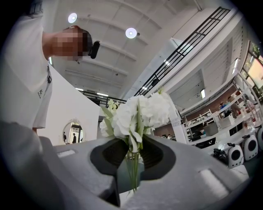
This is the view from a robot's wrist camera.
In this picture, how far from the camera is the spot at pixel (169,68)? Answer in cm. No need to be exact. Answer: Approximately 219 cm
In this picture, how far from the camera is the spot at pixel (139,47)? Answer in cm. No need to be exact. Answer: Approximately 363 cm
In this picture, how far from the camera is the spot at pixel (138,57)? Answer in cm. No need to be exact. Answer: Approximately 423 cm
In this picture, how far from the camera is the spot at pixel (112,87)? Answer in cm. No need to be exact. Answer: Approximately 638 cm
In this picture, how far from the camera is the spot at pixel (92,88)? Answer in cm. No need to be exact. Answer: Approximately 595 cm
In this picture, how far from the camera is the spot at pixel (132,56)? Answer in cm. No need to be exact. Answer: Approximately 410 cm
